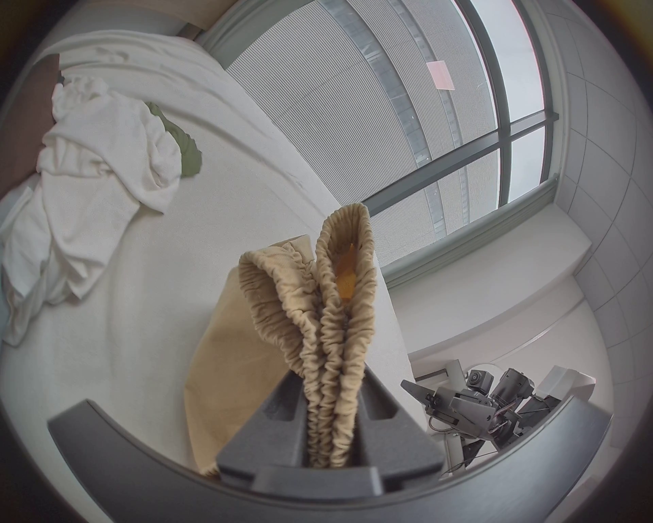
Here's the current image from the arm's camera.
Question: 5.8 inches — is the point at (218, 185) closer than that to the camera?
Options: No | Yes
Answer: No

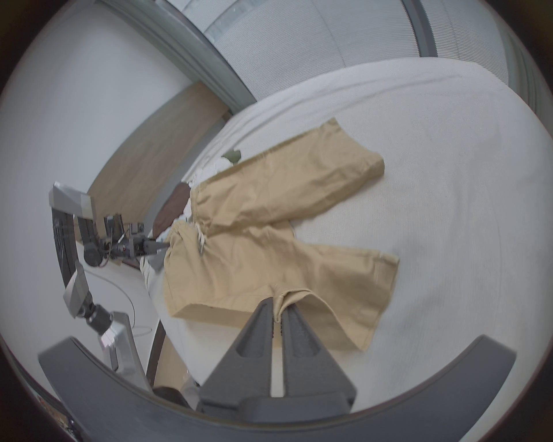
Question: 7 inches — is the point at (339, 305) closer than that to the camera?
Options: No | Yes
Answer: Yes

